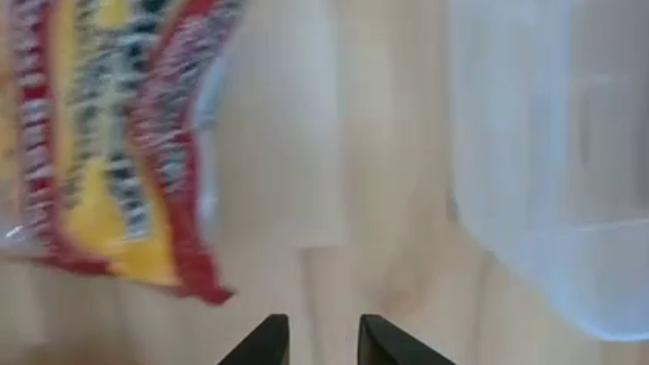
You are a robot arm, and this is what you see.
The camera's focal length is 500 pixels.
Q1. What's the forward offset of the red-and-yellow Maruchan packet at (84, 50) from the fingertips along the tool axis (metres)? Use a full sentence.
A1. The approach depth from the fingertips to the red-and-yellow Maruchan packet at (84, 50) is about 0.053 metres.

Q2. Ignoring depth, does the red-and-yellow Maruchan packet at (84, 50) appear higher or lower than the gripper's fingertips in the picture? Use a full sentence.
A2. In the picture, the red-and-yellow Maruchan packet at (84, 50) appears higher than the gripper's fingertips.

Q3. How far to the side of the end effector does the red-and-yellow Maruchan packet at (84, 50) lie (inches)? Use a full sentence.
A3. Taken left-right from the claw, the red-and-yellow Maruchan packet at (84, 50) is located 2.5 inches left.

